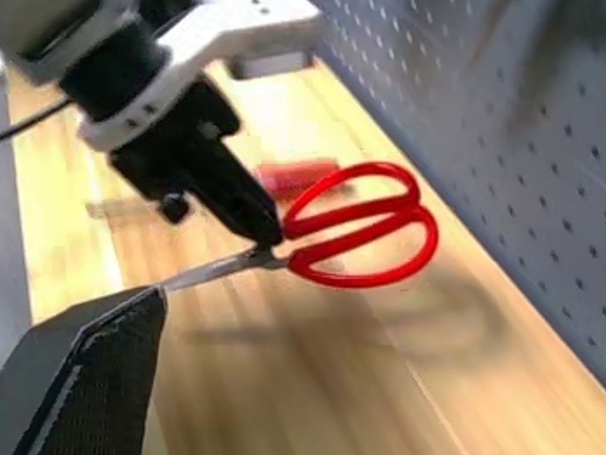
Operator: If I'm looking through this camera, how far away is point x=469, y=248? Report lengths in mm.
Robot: 473 mm
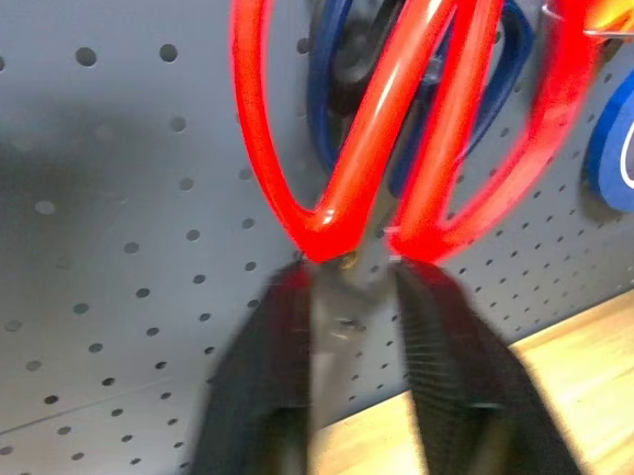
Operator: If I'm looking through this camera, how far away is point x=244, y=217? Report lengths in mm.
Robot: 197 mm
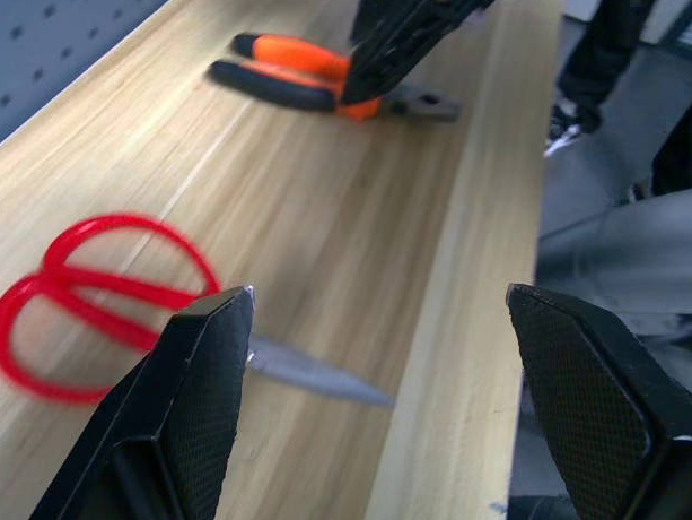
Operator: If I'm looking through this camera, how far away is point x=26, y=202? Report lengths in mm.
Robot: 211 mm
